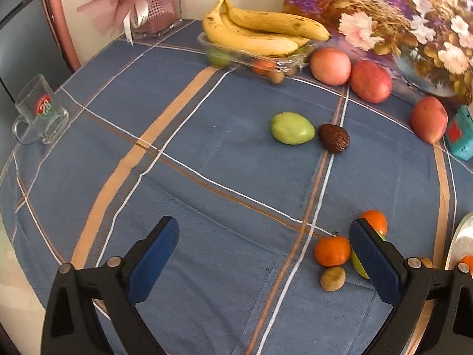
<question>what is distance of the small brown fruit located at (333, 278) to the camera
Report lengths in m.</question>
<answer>Approximately 0.159 metres</answer>
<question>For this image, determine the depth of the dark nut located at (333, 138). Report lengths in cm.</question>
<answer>Approximately 24.0 centimetres</answer>
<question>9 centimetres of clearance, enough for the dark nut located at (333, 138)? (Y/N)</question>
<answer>Y</answer>
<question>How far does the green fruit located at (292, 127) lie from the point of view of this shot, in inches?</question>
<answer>Approximately 9.3 inches</answer>
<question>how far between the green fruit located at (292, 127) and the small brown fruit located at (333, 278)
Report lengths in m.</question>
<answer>Approximately 0.169 metres</answer>
